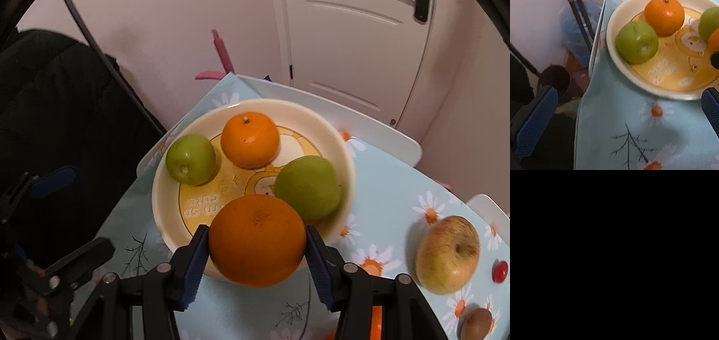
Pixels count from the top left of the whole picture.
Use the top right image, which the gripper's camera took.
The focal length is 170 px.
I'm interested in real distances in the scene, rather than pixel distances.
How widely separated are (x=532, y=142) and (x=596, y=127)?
0.121m

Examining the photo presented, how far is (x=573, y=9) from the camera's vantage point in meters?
0.453

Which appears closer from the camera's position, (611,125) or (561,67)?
(611,125)

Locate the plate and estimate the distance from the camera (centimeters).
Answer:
(615, 51), 20.5 centimeters

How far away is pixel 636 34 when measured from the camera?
0.191 m

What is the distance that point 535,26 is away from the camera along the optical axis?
0.718 m

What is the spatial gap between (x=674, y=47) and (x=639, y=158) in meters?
0.156

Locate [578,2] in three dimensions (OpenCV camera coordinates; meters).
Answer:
(-0.105, -0.225, 0.435)

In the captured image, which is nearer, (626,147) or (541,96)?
(541,96)

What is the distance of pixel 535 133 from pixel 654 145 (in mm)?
140

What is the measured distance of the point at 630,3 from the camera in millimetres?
239

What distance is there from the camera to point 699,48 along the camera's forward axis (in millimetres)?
221

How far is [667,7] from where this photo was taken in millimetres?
204

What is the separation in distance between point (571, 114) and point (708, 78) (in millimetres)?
513

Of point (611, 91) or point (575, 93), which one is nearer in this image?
point (611, 91)

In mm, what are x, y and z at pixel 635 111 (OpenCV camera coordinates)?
(24, 33, 207)

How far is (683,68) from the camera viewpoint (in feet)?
0.700

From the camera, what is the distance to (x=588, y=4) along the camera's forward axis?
2.481ft
